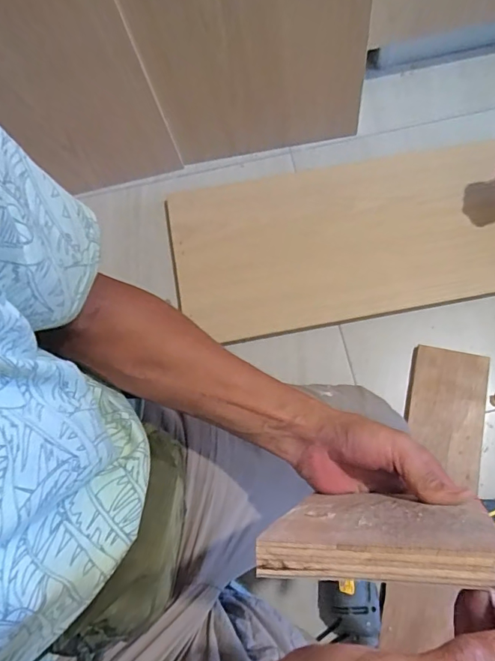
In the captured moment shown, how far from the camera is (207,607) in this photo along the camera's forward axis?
1.455ft

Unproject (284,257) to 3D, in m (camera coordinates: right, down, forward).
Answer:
(0.079, -0.132, 0.867)

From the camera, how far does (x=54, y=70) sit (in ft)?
2.41

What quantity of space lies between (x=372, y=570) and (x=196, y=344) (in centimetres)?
24.6

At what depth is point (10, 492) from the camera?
0.817 feet

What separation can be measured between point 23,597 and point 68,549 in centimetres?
4.7

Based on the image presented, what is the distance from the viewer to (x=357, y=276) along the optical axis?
2.724ft

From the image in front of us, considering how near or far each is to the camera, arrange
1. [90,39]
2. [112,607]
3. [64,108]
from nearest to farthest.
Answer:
[112,607]
[90,39]
[64,108]

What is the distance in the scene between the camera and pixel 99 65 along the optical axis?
2.432 feet

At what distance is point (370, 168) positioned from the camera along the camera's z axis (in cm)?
87.4

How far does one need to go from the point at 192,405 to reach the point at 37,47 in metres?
0.57

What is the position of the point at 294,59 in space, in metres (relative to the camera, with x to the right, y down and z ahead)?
(0.085, -0.432, 0.768)

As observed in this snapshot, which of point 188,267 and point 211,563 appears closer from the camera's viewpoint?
point 211,563

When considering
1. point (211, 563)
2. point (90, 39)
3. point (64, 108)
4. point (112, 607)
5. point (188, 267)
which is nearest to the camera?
point (112, 607)

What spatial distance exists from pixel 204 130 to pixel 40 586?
2.608 ft

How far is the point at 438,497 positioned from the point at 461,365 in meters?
0.49

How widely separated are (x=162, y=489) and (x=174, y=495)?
1.5 centimetres

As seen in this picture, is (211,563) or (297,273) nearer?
(211,563)

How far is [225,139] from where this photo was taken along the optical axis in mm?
903

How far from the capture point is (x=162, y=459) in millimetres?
415

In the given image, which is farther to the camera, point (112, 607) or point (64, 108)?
point (64, 108)

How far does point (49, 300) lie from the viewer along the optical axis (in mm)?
343

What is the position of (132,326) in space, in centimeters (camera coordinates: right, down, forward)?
(-9.4, -0.1, 41.6)
